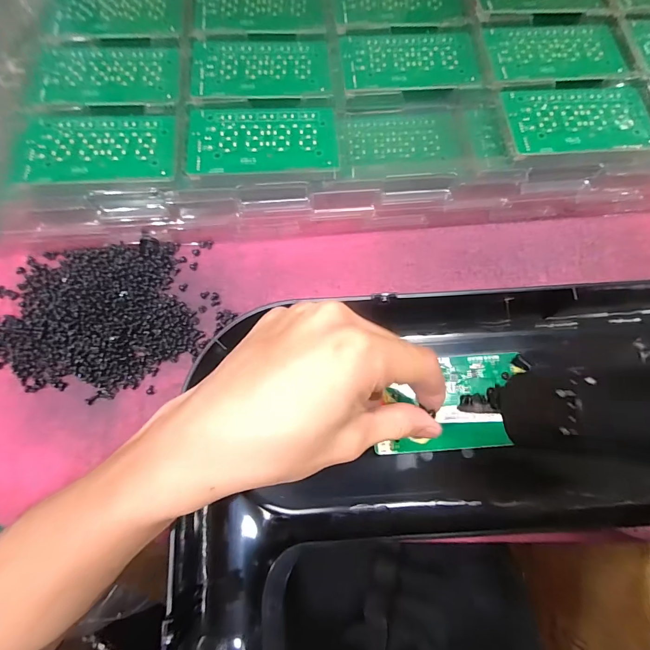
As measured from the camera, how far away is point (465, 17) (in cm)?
30.7

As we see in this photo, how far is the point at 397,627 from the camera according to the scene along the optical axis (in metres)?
0.34

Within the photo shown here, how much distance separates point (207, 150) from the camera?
265mm

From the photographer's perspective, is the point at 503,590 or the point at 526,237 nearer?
the point at 526,237

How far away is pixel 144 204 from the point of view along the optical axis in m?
0.26

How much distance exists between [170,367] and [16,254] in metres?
0.16

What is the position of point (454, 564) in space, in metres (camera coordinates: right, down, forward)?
(0.142, 0.261, 0.407)

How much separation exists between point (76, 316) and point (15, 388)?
2.53 inches

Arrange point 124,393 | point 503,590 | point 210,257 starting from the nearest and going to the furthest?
point 124,393, point 210,257, point 503,590

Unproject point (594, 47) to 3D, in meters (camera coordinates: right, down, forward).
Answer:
(0.216, -0.223, 0.299)

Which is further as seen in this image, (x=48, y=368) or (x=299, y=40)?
(x=299, y=40)

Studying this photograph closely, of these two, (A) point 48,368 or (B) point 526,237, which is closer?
(A) point 48,368

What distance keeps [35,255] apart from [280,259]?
0.19m

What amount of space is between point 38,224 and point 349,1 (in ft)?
1.00

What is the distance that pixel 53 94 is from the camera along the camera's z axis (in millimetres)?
277

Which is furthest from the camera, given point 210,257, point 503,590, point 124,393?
point 503,590

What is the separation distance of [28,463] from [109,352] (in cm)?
8.7

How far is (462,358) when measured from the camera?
0.26 m

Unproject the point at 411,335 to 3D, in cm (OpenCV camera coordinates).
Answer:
(6.2, 0.8, 26.6)

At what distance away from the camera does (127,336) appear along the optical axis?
0.867ft

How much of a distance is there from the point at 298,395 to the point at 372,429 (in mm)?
47

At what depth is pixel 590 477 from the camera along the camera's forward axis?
241mm

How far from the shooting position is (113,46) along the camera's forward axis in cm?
29.6
